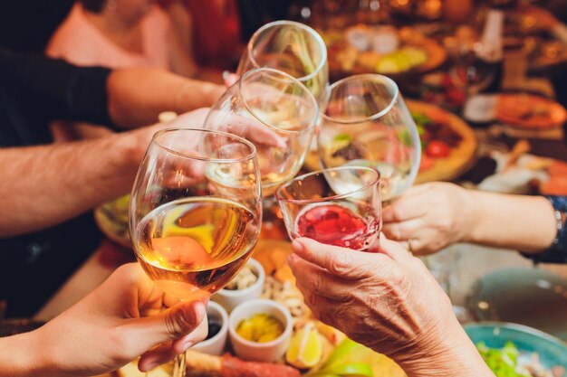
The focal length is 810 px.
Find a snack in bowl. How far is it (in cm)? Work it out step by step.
Position in the image: (255, 346)
Edge pixels: (249, 301), (271, 362)
Apparent span = sqrt((271 - 249)^2 + (362 - 301)^2) = 65 px
Actual span: about 6.2 cm
Distance from the camera = focal length * actual span / apparent span = 810 * 6.2 / 65 = 77.3 cm
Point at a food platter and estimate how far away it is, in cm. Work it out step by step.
Position in the image: (437, 163)
Edge pixels: (306, 157), (476, 141)
Apparent span = sqrt((476 - 306)^2 + (157 - 141)^2) = 171 px
Actual span: about 25.7 cm
Distance from the camera = focal length * actual span / apparent span = 810 * 25.7 / 171 = 121.7 cm
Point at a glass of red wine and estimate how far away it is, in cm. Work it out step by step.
Position in the image: (334, 207)
Edge pixels: (277, 200), (380, 212)
Apparent span = sqrt((380 - 277)^2 + (212 - 200)^2) = 104 px
Actual span: about 8.4 cm
Distance from the camera = focal length * actual span / apparent span = 810 * 8.4 / 104 = 65.4 cm
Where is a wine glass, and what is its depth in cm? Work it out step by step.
Position in the image: (370, 131)
Edge pixels: (337, 81), (408, 187)
Apparent span = sqrt((408 - 337)^2 + (187 - 81)^2) = 128 px
Actual span: about 12.0 cm
Distance from the camera = focal length * actual span / apparent span = 810 * 12.0 / 128 = 75.9 cm
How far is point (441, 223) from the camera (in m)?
0.816
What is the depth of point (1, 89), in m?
1.157
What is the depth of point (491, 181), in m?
1.124
